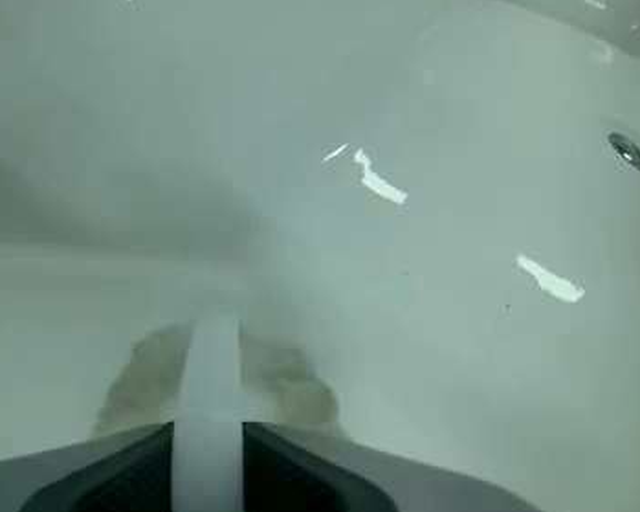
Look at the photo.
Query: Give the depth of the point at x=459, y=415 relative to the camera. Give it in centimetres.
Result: 18.8 centimetres
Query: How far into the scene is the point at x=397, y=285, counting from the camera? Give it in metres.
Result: 0.235 metres
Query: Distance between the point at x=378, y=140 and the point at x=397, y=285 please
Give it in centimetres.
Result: 15.7 centimetres
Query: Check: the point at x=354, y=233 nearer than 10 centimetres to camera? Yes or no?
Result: No
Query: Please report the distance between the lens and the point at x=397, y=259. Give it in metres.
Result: 0.246 metres
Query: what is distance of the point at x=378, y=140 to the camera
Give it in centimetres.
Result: 29.9 centimetres
